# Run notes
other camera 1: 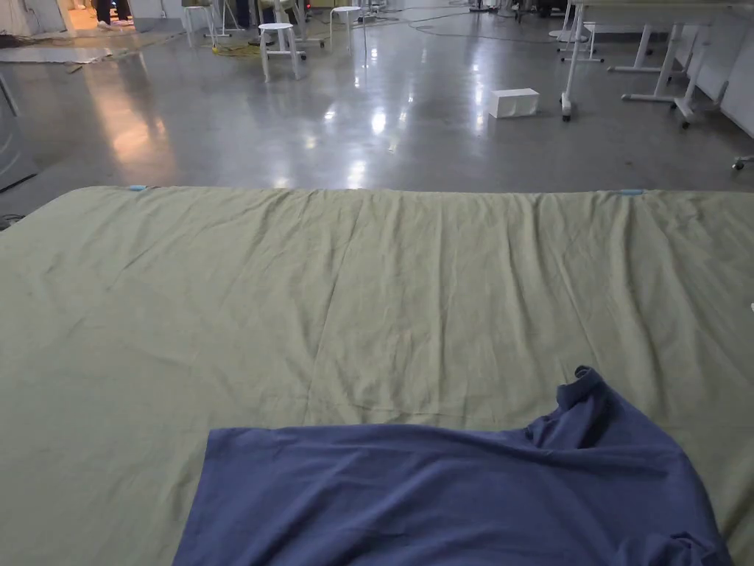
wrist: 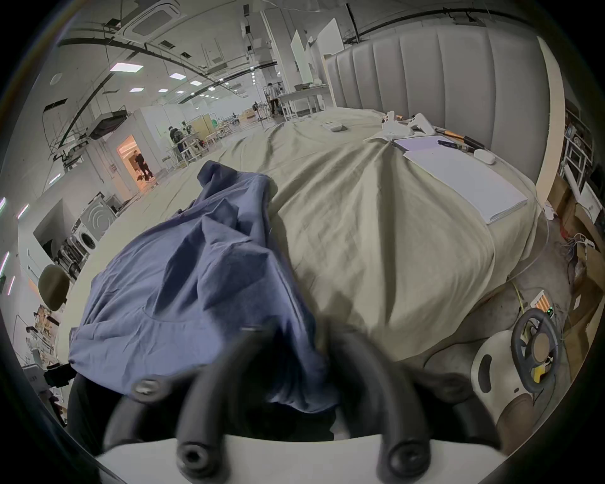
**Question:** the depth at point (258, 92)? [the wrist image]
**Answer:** I'd say 199.3 inches.

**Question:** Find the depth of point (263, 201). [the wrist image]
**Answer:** Point (263, 201) sits about 9.3 inches away.

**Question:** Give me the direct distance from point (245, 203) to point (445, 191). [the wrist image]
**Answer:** About 11.1 inches.

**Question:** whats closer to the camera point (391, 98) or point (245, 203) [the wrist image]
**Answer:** Point (245, 203) is closer.

